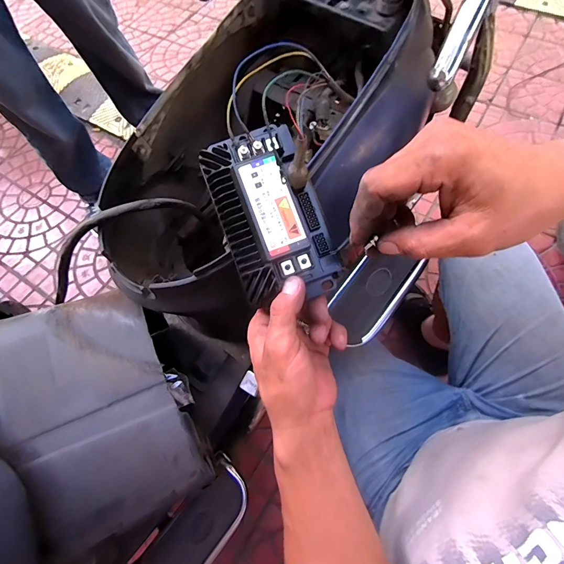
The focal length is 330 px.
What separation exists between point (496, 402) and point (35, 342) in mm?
603

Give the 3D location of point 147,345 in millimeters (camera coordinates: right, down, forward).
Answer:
(-157, 75, 390)

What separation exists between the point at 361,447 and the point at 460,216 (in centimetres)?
44.2

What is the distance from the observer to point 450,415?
1.692ft

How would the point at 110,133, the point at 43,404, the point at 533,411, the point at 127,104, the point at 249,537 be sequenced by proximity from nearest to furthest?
1. the point at 43,404
2. the point at 533,411
3. the point at 249,537
4. the point at 127,104
5. the point at 110,133

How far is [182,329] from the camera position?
57.3cm

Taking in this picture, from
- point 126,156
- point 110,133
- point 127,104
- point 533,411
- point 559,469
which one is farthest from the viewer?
point 110,133

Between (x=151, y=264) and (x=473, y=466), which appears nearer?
(x=473, y=466)

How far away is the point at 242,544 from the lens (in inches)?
30.10

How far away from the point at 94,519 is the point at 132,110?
103.4 centimetres

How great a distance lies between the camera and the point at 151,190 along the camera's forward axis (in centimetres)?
50.4

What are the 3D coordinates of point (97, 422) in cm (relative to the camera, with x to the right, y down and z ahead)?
(-18.7, 14.2, 33.8)

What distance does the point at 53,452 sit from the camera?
1.050 ft

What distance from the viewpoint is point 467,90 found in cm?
44.8

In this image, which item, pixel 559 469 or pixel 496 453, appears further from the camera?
pixel 496 453

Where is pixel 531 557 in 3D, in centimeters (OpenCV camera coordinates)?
(18.0, 19.9, 24.1)

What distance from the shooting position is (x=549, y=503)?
0.896 ft

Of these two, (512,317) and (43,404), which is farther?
(512,317)

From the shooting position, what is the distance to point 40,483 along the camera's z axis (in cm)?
30.4

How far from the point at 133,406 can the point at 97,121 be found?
55.31 inches

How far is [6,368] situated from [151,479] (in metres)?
0.200

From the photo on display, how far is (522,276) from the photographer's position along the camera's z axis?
0.439m

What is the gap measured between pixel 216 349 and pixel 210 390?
0.065 meters
